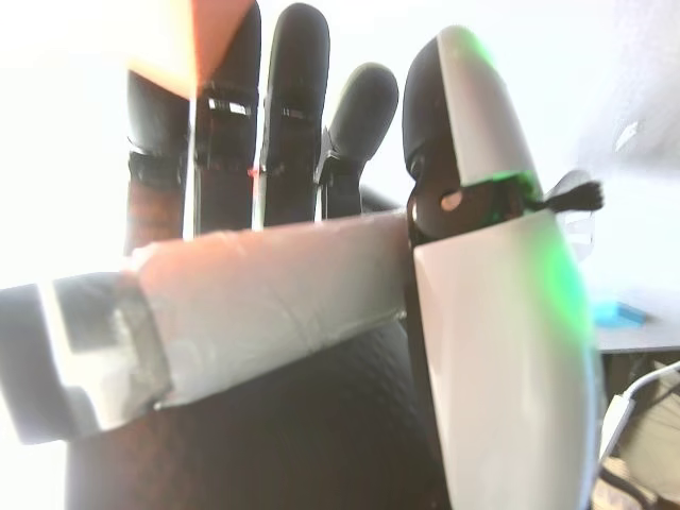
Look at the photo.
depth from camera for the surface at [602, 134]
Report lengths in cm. Roughly 16.4 centimeters.
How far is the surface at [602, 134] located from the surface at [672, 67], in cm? Roughly 4.3 centimeters.
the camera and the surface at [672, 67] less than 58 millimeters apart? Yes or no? No.
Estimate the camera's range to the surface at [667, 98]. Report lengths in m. Roughly 0.135 meters.
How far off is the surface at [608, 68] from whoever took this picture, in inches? Roughly 5.3 inches.
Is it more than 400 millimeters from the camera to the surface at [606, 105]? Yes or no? No.
